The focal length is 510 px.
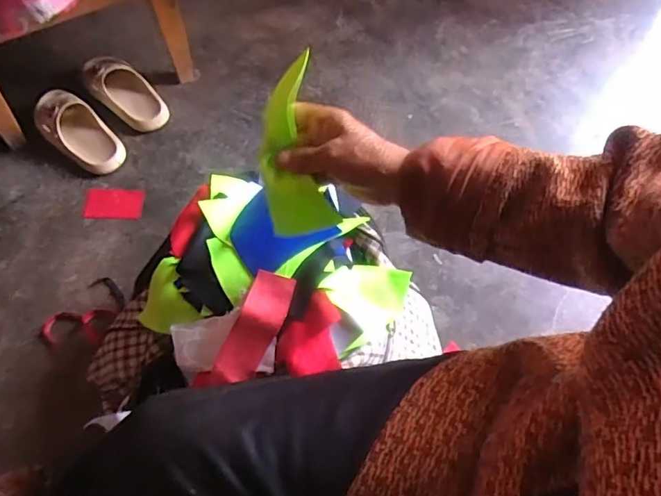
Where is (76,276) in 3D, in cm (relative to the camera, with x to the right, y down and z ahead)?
(-41.9, 4.8, 84.2)

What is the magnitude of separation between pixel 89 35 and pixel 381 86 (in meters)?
0.637

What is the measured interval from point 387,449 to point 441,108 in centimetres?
82.6

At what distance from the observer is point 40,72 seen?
3.562 feet

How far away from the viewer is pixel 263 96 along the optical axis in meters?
1.048

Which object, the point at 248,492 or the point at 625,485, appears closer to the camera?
the point at 625,485

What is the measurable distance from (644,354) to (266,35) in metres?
1.055

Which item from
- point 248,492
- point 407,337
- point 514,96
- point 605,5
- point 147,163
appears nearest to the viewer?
point 248,492

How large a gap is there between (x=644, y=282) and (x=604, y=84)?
1.053m

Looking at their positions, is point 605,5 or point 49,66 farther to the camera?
point 605,5

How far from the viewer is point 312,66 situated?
42.83 inches

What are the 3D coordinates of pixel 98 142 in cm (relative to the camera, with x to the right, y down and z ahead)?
(-43.2, -19.7, 95.1)

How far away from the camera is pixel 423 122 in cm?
103.2

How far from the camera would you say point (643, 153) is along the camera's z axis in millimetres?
352

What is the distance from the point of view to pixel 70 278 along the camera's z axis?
0.841 meters

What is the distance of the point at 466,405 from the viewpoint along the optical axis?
0.367 m

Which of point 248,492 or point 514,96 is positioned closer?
point 248,492

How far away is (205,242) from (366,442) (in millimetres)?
373

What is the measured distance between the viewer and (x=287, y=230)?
451mm

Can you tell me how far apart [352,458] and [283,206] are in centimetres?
21.1

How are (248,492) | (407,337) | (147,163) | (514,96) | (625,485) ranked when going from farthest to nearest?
1. (514,96)
2. (147,163)
3. (407,337)
4. (248,492)
5. (625,485)

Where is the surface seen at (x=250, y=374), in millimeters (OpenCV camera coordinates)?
(-93, 146, 593)

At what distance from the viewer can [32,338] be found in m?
0.784
